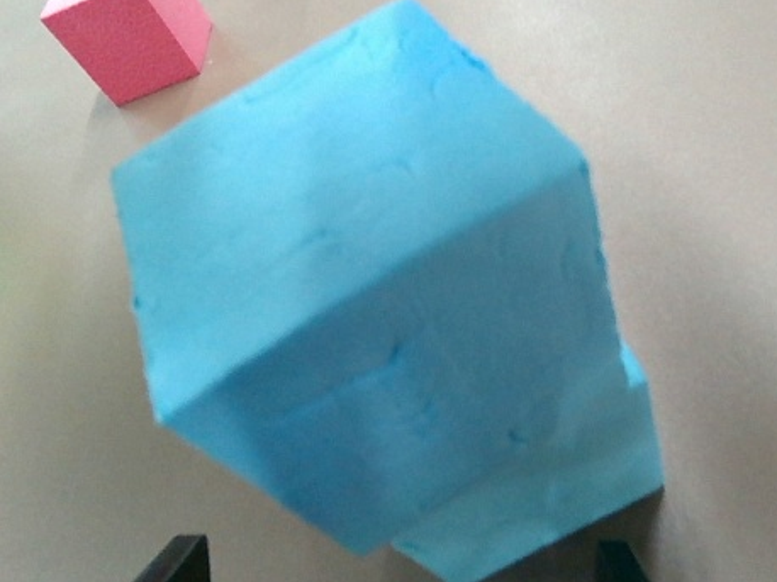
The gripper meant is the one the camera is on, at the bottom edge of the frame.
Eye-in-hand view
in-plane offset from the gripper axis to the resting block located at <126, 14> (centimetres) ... left: 16.2 and up: 19.8
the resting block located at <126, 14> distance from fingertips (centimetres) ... 33.2
